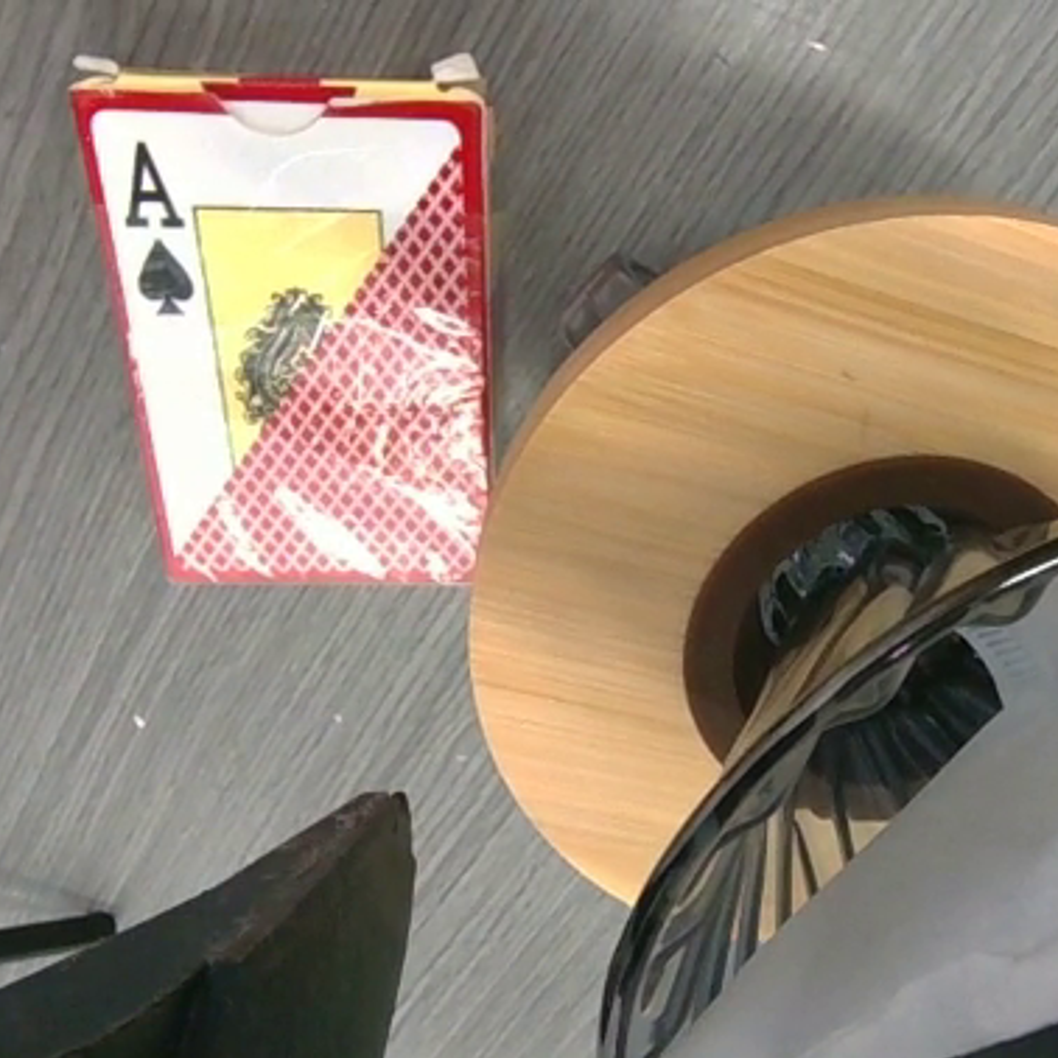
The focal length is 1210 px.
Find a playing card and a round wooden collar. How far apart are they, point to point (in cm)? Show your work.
Playing card: pixel (289, 188), depth ~ 20.1 cm
Round wooden collar: pixel (913, 351), depth ~ 14.8 cm
Difference across the image ~ 10.2 cm
Depth difference = 20.1 - 14.8 = 5.3 cm
Straight-line distance = sqrt(difference across the image**2 + depth difference**2) = sqrt(10.2**2 + 5.3**2) = 11.5 cm
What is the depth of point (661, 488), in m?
0.16
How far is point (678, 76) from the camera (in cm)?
21.5
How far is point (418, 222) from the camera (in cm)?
20.6
